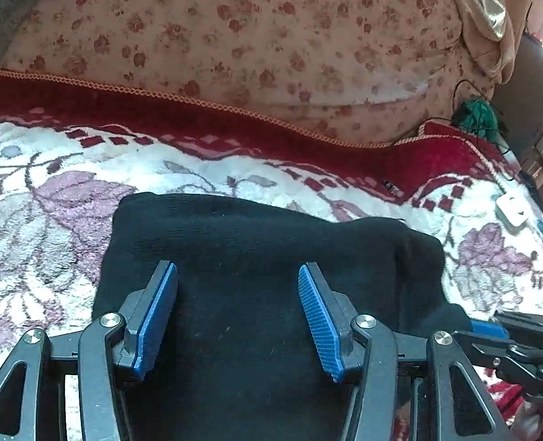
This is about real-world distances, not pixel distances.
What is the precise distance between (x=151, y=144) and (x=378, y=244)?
0.849 feet

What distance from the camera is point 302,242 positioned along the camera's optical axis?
154mm

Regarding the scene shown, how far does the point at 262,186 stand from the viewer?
28.0 centimetres

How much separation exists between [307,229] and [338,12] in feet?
1.509

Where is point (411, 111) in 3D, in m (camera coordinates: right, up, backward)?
(0.296, 0.215, -0.482)

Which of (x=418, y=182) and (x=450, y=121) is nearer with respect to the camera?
(x=418, y=182)

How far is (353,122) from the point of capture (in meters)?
0.455

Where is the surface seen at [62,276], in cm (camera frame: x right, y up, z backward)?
(-13.6, -4.0, -14.2)

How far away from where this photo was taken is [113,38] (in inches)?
11.19

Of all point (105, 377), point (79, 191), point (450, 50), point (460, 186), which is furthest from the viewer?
point (450, 50)

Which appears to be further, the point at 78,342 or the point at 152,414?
the point at 152,414

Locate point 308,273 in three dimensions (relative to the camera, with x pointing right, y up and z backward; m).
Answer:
(0.017, -0.024, -0.121)

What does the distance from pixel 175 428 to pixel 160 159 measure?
0.829 feet

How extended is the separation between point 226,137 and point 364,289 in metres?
0.278

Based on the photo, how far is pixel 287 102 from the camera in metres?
0.404

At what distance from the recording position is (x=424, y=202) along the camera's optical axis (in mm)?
427

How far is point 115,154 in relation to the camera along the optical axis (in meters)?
0.247

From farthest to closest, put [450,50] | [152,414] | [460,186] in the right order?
[450,50] → [460,186] → [152,414]

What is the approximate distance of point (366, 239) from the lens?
17.2 centimetres

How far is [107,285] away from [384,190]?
1.410 feet

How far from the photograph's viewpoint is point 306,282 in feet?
0.392

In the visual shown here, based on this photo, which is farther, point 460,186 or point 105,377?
point 460,186

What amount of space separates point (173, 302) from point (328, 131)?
1.360 ft
